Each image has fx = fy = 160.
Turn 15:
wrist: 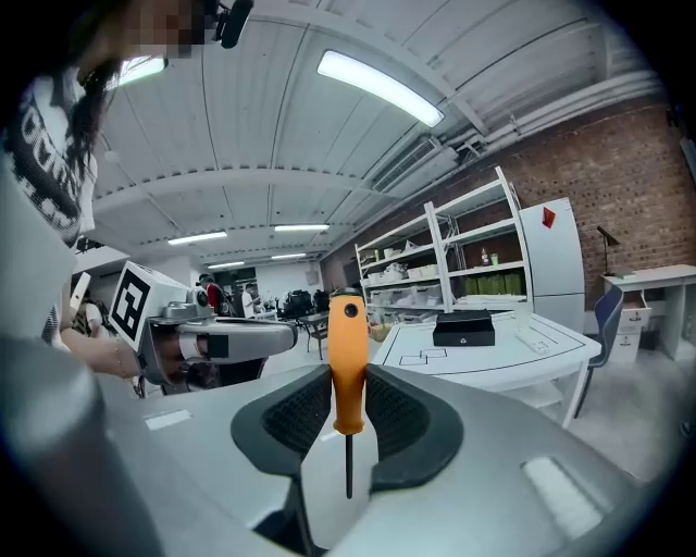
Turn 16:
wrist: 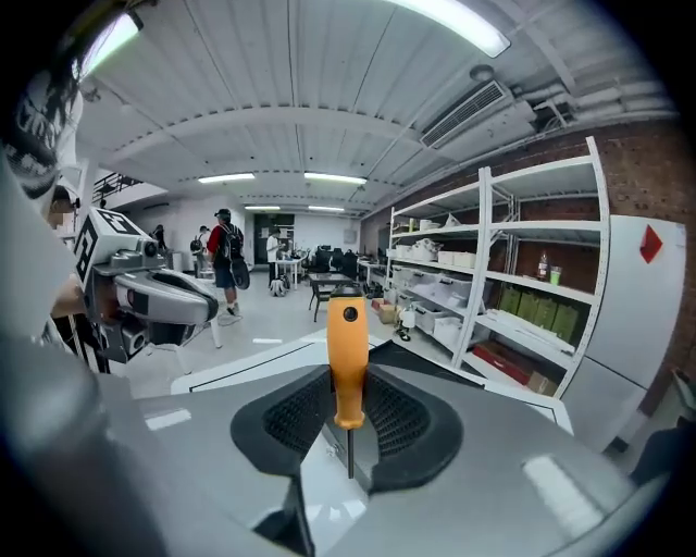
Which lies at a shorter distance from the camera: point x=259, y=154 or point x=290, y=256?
For point x=259, y=154 versus point x=290, y=256, closer to the camera is point x=259, y=154.
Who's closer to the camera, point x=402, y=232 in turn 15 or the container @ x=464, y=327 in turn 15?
Of the two, point x=402, y=232 in turn 15 and the container @ x=464, y=327 in turn 15, the one nearest the camera is the container @ x=464, y=327 in turn 15.
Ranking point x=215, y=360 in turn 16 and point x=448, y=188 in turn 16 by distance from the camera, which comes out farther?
Seen from the camera, of point x=215, y=360 in turn 16 and point x=448, y=188 in turn 16 the further one is point x=448, y=188 in turn 16.
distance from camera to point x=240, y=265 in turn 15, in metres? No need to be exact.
The depth of point x=240, y=265 in turn 15 is 5.1 meters.
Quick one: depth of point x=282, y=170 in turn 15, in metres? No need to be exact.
Point x=282, y=170 in turn 15 sits 2.1 meters from the camera.
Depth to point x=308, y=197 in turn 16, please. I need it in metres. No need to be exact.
Point x=308, y=197 in turn 16 sits 5.2 meters from the camera.
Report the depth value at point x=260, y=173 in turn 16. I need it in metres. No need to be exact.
Seen from the camera, point x=260, y=173 in turn 16 lies at a depth of 3.3 meters.
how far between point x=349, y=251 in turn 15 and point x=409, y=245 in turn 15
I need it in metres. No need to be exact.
Going straight from point x=349, y=251 in turn 15 to point x=409, y=245 in turn 15 covers 3.0 meters.
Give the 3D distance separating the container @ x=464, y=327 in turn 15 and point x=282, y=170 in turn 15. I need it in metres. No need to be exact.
A straight line from the container @ x=464, y=327 in turn 15 to point x=282, y=170 in turn 15 would be 2.8 meters long.
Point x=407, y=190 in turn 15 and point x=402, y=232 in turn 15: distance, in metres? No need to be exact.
Point x=407, y=190 in turn 15 and point x=402, y=232 in turn 15 are 0.8 meters apart.
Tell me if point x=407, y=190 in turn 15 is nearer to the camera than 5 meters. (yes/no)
Yes
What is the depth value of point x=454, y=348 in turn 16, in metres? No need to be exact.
From the lens, point x=454, y=348 in turn 16 is about 1.5 meters away.
